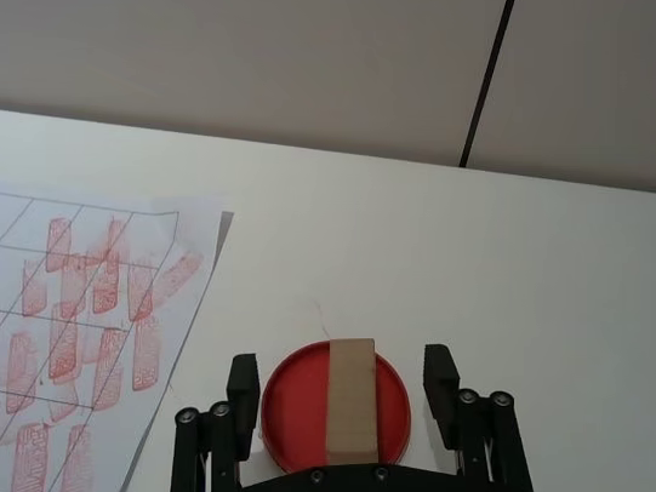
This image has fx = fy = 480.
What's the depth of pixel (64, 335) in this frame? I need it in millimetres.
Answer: I'd estimate 241 mm.
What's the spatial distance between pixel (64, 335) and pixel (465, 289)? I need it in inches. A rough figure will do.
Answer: That's roughly 8 in.
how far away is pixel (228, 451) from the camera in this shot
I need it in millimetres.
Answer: Roughly 137 mm.
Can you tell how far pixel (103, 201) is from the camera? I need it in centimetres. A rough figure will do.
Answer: It's 29 cm away.
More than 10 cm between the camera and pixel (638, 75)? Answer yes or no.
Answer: yes
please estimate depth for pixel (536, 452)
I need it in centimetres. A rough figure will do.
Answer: It's about 21 cm away.
